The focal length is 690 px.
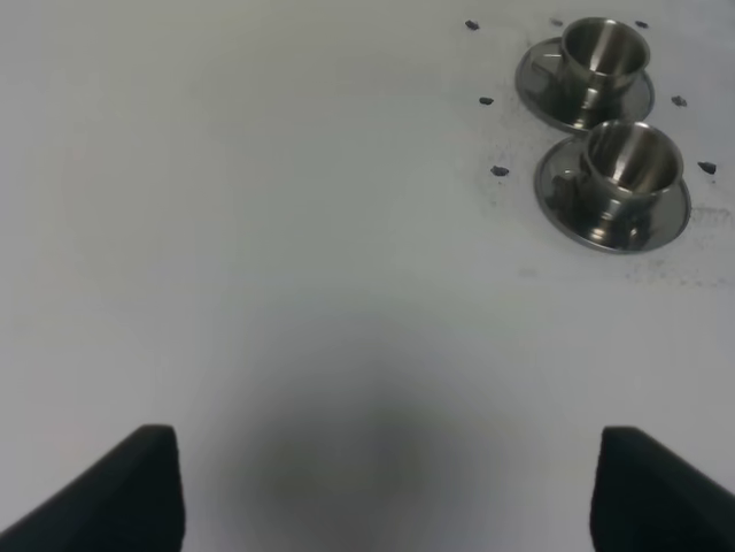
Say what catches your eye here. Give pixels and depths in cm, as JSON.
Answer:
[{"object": "cups", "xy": [627, 161], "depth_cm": 41.7}]

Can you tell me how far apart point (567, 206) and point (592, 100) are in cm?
8.7

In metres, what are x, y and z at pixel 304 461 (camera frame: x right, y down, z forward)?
(-0.033, 0.087, 0.334)

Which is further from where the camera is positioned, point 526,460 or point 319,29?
point 319,29

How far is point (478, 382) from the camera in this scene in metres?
0.362

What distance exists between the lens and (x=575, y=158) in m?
0.422

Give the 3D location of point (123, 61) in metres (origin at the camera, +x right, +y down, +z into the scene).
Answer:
(-0.168, -0.146, 0.471)

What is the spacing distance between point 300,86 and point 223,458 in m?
0.393

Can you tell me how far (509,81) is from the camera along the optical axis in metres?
0.487

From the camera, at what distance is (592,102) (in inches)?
17.96

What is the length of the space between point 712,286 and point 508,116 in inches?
6.57

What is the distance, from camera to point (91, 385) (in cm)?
34.7

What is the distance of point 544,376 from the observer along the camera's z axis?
36.7 centimetres

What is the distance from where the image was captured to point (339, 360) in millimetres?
364

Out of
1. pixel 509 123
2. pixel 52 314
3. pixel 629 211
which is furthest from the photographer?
pixel 509 123

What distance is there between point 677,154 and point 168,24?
0.347m

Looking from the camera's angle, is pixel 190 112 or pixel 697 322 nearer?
pixel 697 322

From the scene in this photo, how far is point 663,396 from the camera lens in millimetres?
365
